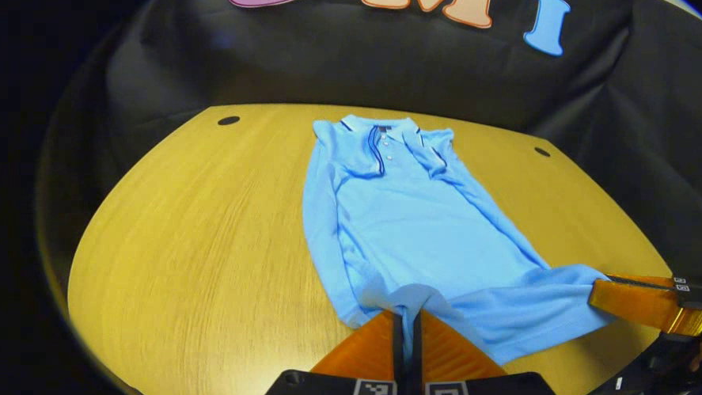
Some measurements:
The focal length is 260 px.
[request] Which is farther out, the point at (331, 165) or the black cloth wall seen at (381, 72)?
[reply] the black cloth wall seen at (381, 72)
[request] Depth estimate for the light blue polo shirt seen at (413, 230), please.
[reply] 27.5 cm
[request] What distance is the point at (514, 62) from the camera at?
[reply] 49.0 cm
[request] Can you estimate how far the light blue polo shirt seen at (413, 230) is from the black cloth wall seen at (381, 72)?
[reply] 48.1 cm
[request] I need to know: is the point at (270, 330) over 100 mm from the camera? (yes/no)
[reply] yes
